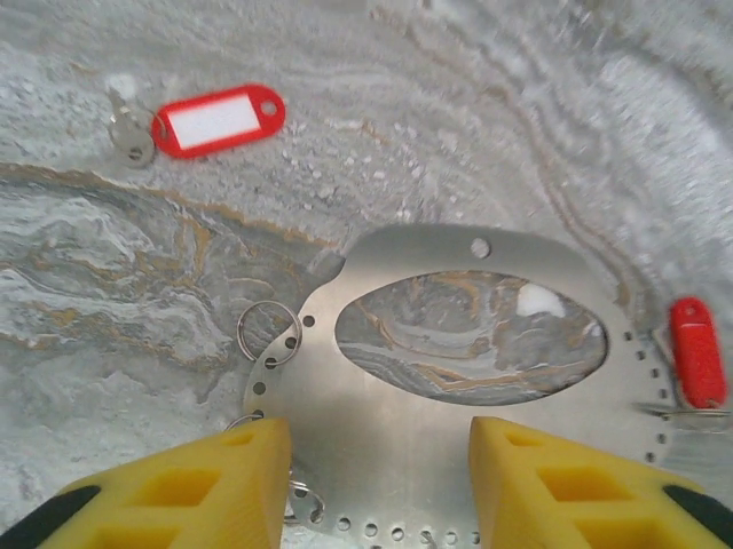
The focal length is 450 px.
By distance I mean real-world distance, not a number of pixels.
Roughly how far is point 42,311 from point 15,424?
0.117 feet

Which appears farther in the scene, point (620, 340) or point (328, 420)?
point (620, 340)

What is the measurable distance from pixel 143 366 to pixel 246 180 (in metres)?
0.074

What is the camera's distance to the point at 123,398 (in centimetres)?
14.6

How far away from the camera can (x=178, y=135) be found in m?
0.160

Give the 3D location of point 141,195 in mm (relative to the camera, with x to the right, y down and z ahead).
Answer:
(-81, -28, 157)

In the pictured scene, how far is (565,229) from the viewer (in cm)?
19.2

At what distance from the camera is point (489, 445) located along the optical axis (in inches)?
3.07

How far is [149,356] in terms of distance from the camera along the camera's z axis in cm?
15.0

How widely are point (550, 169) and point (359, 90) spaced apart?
0.292 ft

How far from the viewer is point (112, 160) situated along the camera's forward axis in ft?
0.516

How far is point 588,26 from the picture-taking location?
0.213 m

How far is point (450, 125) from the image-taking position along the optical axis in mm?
189

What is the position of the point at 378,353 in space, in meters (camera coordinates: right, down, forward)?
(0.002, 0.029, 0.167)

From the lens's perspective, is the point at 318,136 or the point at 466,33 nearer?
the point at 318,136

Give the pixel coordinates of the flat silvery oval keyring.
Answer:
(435, 447)

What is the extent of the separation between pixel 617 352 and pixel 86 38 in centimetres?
24.1

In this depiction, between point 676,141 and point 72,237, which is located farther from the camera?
point 676,141
